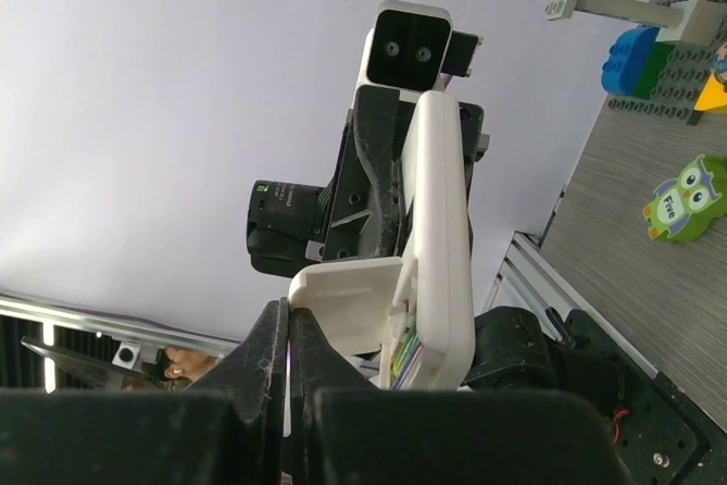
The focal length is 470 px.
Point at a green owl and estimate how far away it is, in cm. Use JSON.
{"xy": [697, 196], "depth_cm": 37.4}
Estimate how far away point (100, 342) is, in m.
0.889
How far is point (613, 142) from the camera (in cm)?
52.1
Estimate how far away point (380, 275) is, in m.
0.149
